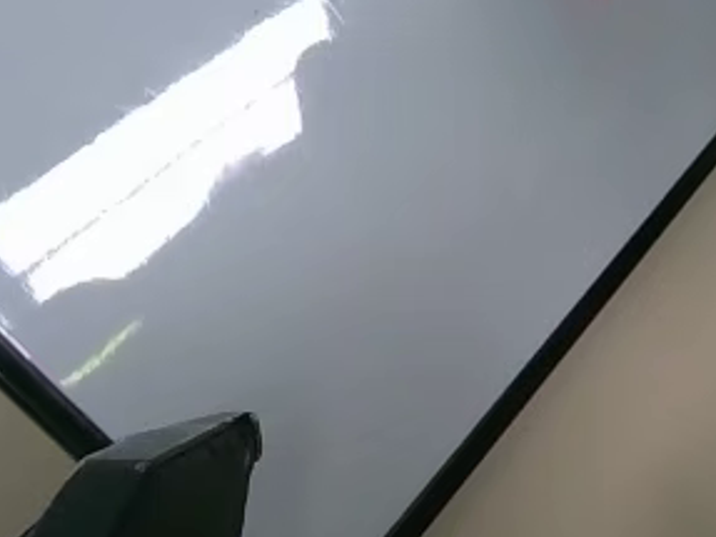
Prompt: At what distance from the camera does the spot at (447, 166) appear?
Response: Maybe 16.8 cm.

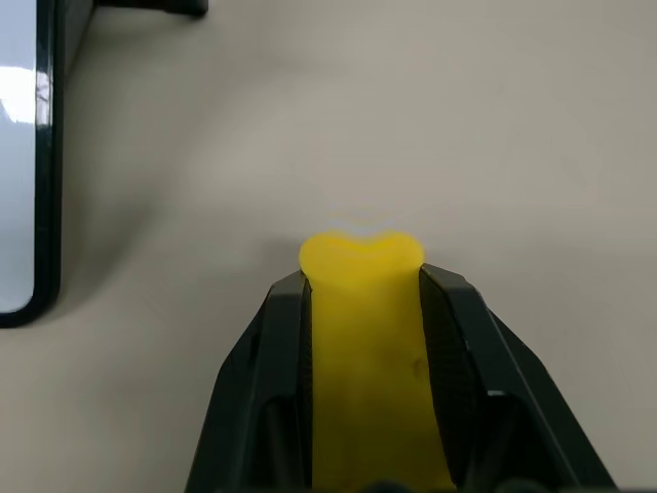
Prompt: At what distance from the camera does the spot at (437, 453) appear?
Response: Maybe 8.4 cm.

